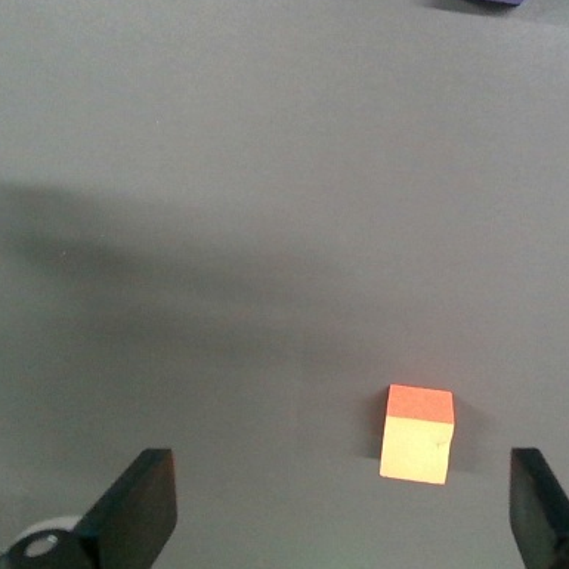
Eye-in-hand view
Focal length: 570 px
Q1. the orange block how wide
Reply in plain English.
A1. The width of the orange block is 0.060 meters.

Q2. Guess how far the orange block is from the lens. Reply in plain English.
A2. From where the picture was taken, the orange block is about 0.502 meters away.

